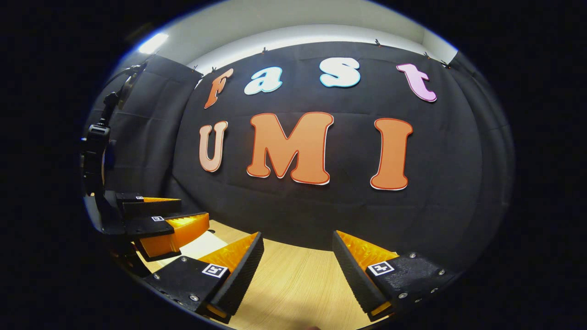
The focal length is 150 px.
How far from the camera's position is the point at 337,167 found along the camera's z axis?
51.3 cm

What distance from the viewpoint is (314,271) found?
1.462 feet

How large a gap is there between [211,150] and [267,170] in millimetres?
405

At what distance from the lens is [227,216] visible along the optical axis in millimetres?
742

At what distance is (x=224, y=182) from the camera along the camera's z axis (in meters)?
0.707

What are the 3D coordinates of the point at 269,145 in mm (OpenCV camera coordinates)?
(-107, -110, 598)

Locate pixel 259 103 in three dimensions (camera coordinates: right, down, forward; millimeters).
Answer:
(-175, -362, 631)

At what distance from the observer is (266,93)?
0.621 metres

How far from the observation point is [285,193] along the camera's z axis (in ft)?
1.958

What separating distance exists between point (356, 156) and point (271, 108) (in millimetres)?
425

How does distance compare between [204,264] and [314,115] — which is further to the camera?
[314,115]

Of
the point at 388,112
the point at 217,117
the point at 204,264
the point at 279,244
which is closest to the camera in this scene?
the point at 204,264

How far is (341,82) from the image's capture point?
489mm

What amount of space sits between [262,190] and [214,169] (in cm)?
32.5

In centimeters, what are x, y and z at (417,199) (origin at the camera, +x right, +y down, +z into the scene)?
(47.5, 13.3, 41.7)

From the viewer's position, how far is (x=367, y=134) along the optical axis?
46.9 centimetres

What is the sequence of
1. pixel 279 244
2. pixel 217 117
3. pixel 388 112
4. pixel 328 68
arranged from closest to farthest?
pixel 388 112
pixel 328 68
pixel 279 244
pixel 217 117

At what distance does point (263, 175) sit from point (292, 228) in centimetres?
30.1

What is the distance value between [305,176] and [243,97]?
584mm

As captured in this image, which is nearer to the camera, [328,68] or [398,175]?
[398,175]

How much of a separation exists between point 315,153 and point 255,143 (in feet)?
0.897

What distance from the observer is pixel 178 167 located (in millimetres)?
862

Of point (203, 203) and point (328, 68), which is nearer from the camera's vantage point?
point (328, 68)
